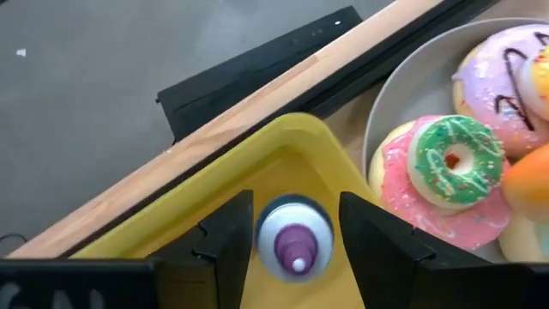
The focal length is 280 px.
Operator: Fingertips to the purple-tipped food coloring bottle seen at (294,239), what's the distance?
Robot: Around 21 mm.
